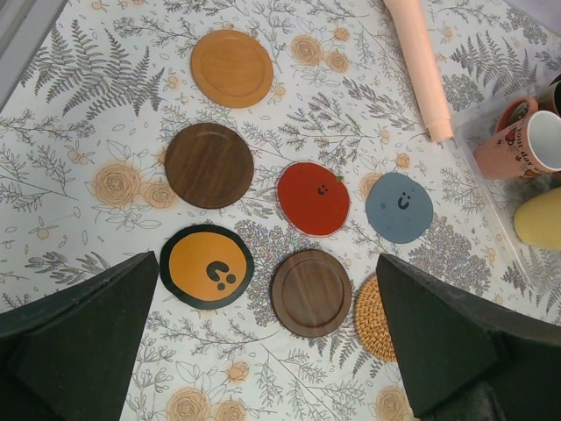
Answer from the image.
estimated width of the ringed brown coaster near (231,63) (centimetres) ... 9
